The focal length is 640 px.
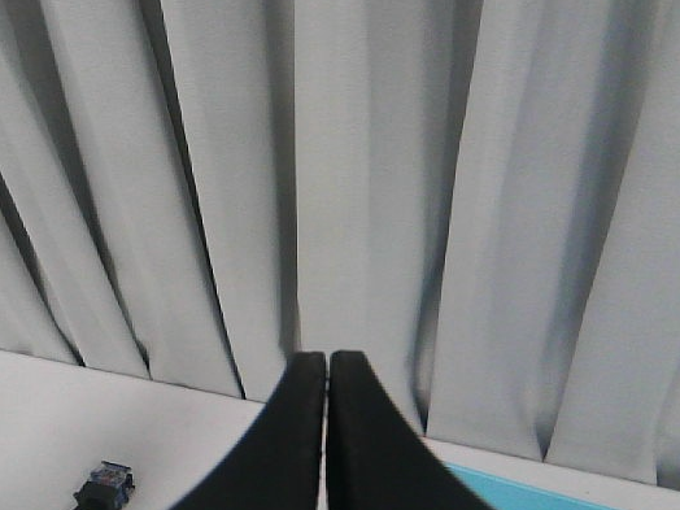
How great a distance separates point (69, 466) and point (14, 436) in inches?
3.38

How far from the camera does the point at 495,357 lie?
569mm

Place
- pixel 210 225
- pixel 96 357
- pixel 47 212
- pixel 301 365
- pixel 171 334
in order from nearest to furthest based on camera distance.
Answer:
pixel 301 365 → pixel 210 225 → pixel 47 212 → pixel 171 334 → pixel 96 357

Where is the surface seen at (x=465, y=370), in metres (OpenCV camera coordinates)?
(0.113, 0.104, 0.583)

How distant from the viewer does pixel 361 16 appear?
1.351 feet

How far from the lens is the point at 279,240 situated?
1.882 ft

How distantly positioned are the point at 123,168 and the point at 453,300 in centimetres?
30.6

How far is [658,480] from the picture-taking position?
623mm

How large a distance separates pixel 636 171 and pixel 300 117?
0.24m

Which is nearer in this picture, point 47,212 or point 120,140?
point 120,140

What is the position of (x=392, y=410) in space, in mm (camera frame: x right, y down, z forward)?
(7, 22, 92)

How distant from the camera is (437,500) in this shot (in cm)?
7.0

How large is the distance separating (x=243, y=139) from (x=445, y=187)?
0.16 meters

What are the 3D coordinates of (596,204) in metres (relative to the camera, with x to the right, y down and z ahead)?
(0.190, -0.038, 0.482)

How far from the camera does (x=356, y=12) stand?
411 millimetres

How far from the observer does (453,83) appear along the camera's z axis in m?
0.46

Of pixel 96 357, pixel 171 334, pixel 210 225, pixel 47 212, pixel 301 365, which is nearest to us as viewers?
pixel 301 365

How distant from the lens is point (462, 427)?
0.64 meters

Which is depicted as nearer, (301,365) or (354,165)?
(301,365)

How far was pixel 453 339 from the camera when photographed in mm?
563

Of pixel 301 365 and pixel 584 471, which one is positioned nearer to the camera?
pixel 301 365

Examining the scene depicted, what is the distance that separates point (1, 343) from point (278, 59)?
57.5 centimetres

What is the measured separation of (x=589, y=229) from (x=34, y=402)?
0.63m
